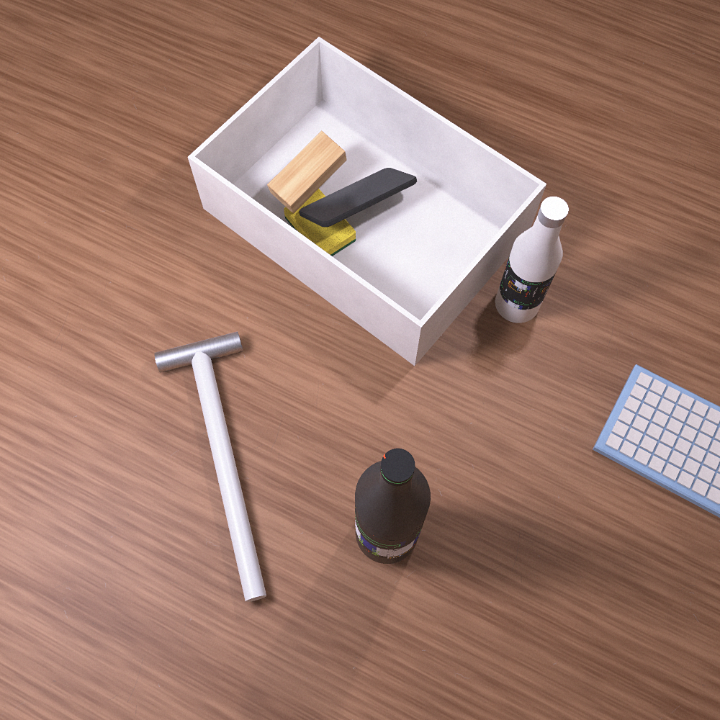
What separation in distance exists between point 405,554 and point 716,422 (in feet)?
1.402

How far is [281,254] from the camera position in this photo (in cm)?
110.7

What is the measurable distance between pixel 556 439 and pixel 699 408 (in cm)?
18.4

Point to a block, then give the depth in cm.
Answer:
(307, 171), 112.2 cm

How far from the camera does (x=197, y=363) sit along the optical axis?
106.2cm

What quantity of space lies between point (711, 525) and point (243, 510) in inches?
22.28

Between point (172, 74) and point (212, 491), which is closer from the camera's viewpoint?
point (212, 491)

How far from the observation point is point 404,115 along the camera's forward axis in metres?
1.141

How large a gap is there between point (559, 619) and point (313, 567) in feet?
0.963

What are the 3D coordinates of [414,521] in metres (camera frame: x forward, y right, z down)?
(0.815, 0.053, 0.158)

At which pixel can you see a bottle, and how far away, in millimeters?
[391,507], 789 millimeters

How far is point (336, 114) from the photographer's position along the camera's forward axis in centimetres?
124.1

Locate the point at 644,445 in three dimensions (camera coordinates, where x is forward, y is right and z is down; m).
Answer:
(1.030, 0.353, 0.106)

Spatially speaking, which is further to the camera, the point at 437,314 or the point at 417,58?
the point at 417,58

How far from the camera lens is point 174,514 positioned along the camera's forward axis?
39.86 inches

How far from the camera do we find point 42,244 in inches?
45.57

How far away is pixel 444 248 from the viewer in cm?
115.4

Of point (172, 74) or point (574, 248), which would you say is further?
point (172, 74)

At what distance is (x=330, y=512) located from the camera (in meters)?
1.014
